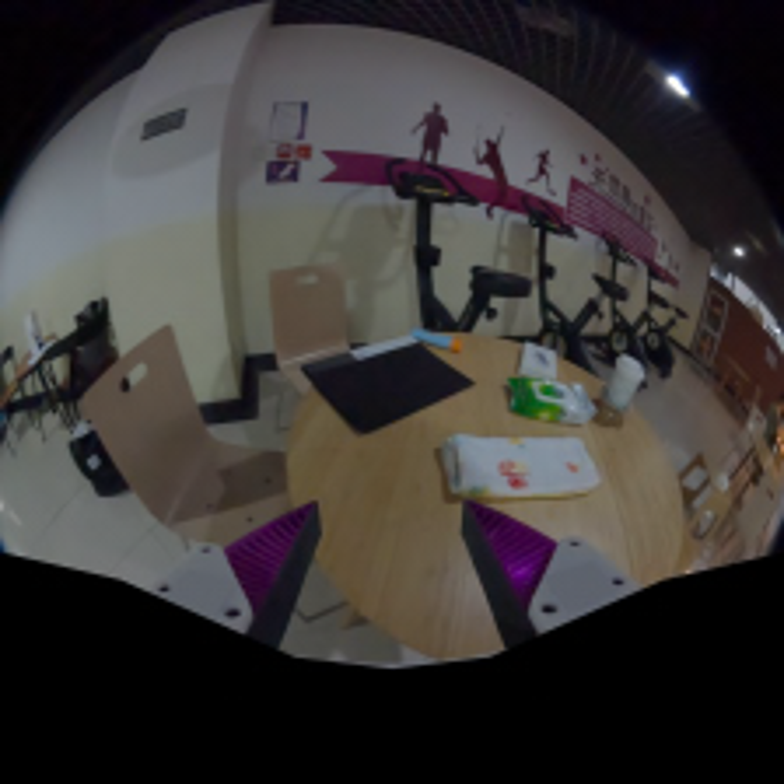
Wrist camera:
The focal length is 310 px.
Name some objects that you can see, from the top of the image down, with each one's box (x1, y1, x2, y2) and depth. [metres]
- black exercise bike: [385, 158, 532, 332], 1.446 m
- black exercise bike: [522, 196, 626, 374], 2.010 m
- black exercise bike: [598, 234, 648, 368], 2.614 m
- wooden chair: [270, 266, 350, 396], 1.336 m
- wooden chair: [80, 326, 290, 546], 0.773 m
- blue and orange tube: [410, 329, 462, 354], 0.840 m
- black mat: [301, 346, 472, 434], 0.617 m
- white cup: [606, 354, 644, 410], 0.573 m
- green wet wipes pack: [508, 378, 595, 424], 0.609 m
- folded white towel: [441, 434, 602, 497], 0.452 m

